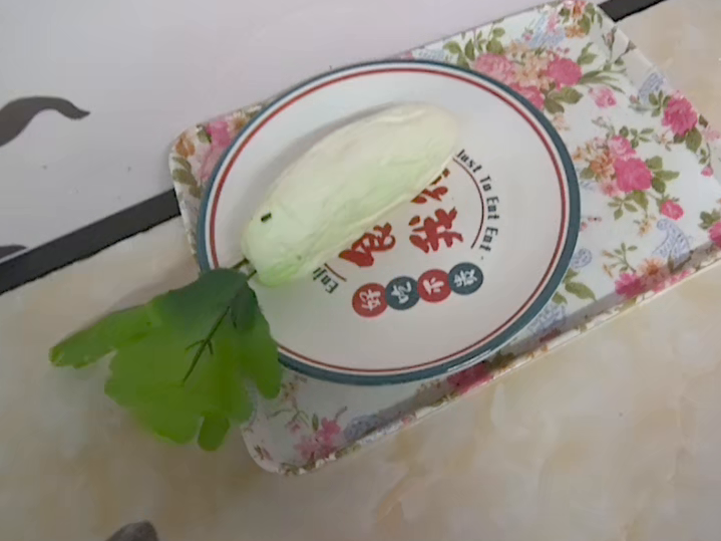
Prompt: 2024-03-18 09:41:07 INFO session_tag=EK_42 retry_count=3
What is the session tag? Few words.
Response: EK_42

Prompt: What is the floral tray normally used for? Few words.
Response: Carrying or serving food

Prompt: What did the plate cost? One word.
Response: Unknown

Prompt: How far off is the spot at (449, 319) from whoever took this picture?
Response: 33.6 centimeters

Prompt: Depth of the floral tray @ (655, 127) from the viewer?
Response: 39.0 centimeters

Prompt: Find the distance between the floral tray @ (655, 127) and the plate @ (429, 327).
Response: 19.2 centimeters

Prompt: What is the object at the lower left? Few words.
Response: A green leaf

Prompt: What depth does the camera see the plate @ (429, 327) at?
Response: 33.5 centimeters

